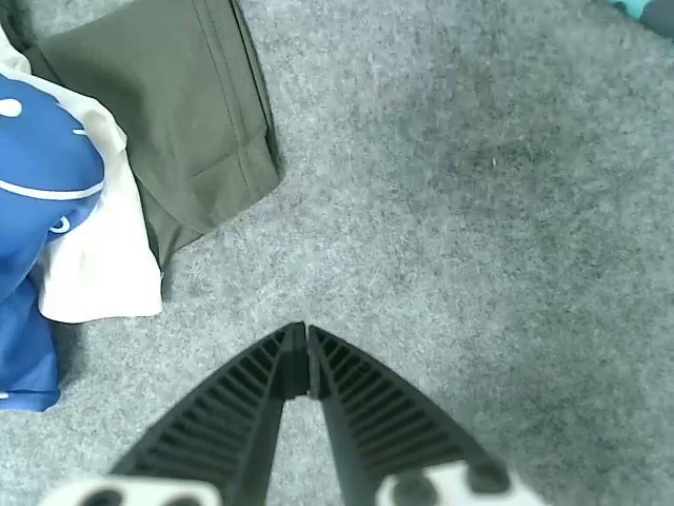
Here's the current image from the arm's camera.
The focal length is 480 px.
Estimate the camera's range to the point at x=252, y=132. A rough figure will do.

Estimated at 21 cm.

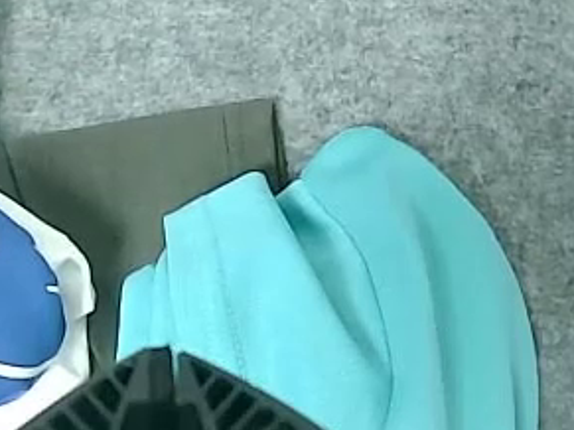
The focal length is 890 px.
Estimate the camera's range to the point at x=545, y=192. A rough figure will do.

Estimated at 30 cm.

